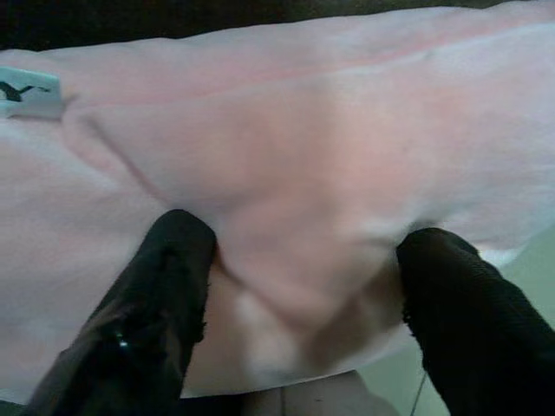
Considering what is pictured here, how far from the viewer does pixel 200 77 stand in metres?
0.084

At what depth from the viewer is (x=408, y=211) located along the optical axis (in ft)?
0.289

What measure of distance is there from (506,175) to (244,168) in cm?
6.9

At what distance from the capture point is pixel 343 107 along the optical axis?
0.265 ft

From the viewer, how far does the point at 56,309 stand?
3.62 inches

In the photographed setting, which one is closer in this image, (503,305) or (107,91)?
(503,305)

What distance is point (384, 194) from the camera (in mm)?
83

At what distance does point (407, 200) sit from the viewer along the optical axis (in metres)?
0.086

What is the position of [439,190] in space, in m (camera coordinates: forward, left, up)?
(0.088, -0.041, 0.003)

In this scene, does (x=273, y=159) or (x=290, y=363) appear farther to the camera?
(x=290, y=363)

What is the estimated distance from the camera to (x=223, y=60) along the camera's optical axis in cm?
8.4

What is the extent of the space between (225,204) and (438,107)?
2.23 inches

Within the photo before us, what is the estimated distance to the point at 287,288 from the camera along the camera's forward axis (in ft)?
0.305

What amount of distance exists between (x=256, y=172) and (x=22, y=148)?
57mm

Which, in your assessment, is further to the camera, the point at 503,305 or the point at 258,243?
the point at 258,243

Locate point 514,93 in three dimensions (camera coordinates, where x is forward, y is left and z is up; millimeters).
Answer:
(86, -59, 27)

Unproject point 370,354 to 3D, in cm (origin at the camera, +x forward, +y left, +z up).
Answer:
(10.8, -2.9, -4.6)

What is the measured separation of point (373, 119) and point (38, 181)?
0.268 ft

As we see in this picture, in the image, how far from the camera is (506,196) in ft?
0.321

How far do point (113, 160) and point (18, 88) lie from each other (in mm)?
28

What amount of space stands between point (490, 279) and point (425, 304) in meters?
0.017
